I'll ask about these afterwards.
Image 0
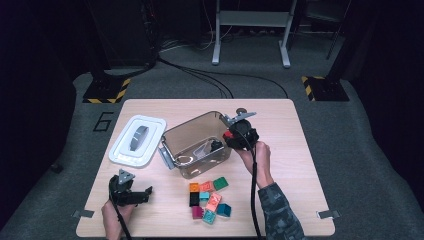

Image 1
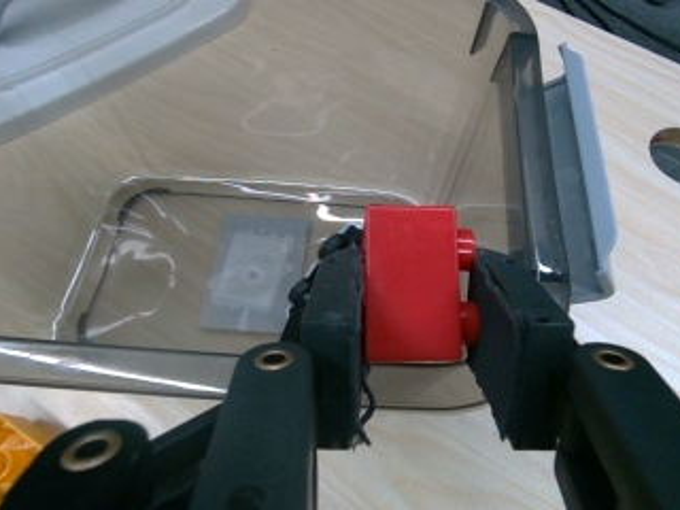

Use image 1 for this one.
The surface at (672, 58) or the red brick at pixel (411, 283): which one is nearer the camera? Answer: the red brick at pixel (411, 283)
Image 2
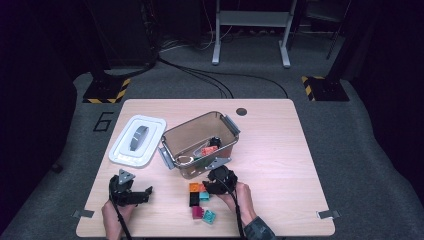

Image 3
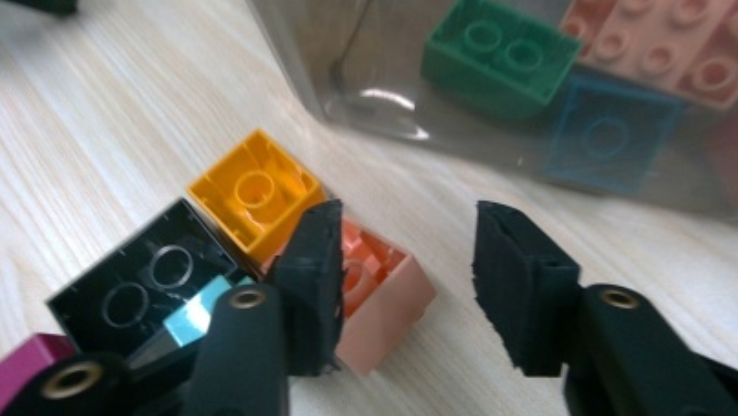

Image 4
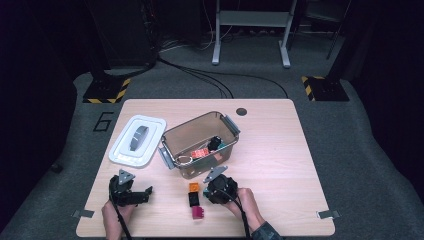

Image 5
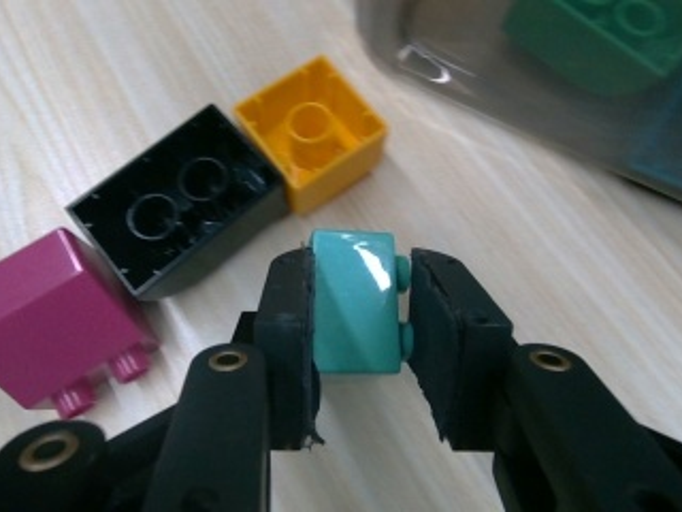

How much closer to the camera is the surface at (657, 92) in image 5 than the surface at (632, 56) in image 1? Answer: 20.0 cm
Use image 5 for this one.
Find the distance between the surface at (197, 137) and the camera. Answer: 12.4 cm
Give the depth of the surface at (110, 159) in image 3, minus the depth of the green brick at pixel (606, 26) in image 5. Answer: 2.5 cm
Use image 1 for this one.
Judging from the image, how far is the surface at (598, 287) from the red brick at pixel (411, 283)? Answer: 6.0 cm
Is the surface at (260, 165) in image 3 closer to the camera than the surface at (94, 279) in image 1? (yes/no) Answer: yes
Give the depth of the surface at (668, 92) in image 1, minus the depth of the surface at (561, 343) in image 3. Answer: 24.4 cm
